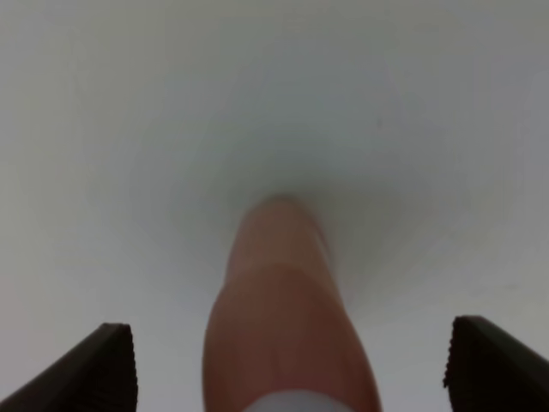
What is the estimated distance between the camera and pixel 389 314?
0.647ft

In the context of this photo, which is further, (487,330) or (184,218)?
(184,218)

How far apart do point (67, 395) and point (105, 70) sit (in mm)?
124

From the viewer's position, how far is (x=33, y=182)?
0.617 feet

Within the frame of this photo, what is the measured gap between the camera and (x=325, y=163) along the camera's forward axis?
186mm

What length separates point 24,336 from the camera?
0.201 m

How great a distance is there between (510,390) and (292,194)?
0.351 ft

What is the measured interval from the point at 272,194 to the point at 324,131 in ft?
0.095

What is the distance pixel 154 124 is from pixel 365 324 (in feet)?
0.352

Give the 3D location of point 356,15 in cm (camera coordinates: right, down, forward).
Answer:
(2.8, -6.3, 17.5)

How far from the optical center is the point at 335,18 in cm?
17.5

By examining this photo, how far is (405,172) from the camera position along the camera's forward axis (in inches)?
7.31

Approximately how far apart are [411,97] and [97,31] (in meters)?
0.109

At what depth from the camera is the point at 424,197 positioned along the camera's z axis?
18.7 cm

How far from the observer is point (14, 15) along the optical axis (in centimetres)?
17.6

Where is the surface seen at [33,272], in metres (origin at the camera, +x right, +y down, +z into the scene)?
(-0.089, 0.025, 0.195)

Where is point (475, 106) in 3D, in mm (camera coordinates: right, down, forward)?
(69, -34, 180)

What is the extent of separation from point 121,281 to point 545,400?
150 millimetres

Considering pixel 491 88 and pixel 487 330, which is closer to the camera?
pixel 487 330

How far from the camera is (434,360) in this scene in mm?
201

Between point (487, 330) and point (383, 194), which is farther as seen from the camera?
point (383, 194)
